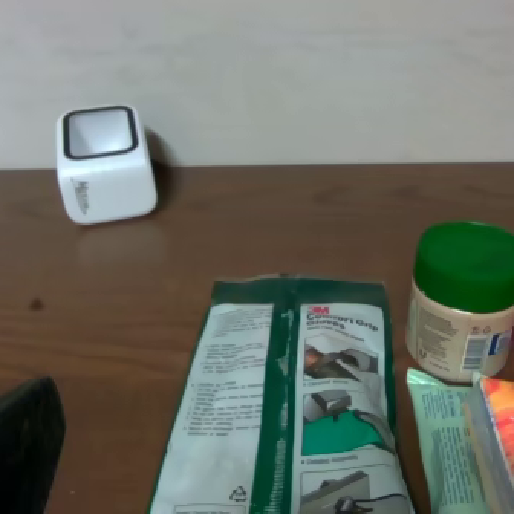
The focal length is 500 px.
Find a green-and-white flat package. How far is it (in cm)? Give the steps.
Position in the image: (285, 407)
Edges: (181, 395), (393, 395)
Size in the image = 393 - 181 = 212 px
True size ~ 12.9 cm
Distance = focal length * true size / size in the image = 500 * 12.9 / 212 = 30.4 cm
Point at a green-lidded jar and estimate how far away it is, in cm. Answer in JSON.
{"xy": [467, 300], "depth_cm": 27.9}
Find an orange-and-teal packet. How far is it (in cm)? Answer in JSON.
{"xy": [510, 445], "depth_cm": 22.1}
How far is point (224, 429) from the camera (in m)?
0.28
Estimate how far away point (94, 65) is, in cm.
56.5
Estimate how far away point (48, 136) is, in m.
0.61
